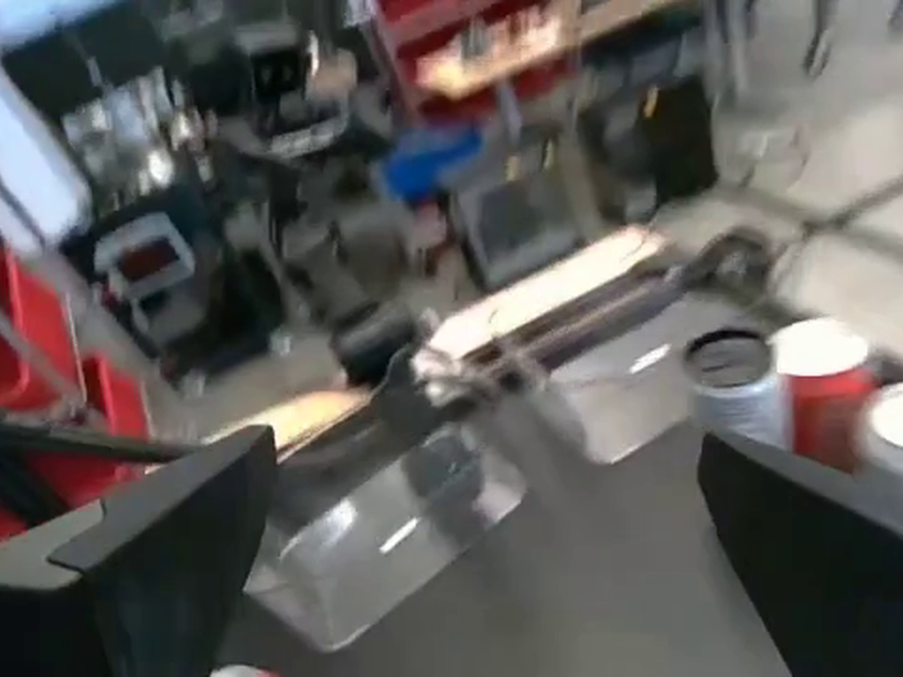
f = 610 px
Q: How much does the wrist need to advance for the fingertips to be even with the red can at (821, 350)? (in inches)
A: ~10.3 inches
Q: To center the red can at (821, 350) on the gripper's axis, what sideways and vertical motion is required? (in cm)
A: 23.4 centimetres to the right, 8.4 centimetres down
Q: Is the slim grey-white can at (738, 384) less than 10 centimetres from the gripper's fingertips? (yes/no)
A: no
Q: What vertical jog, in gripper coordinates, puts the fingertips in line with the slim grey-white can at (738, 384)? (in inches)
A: 3.5 inches down
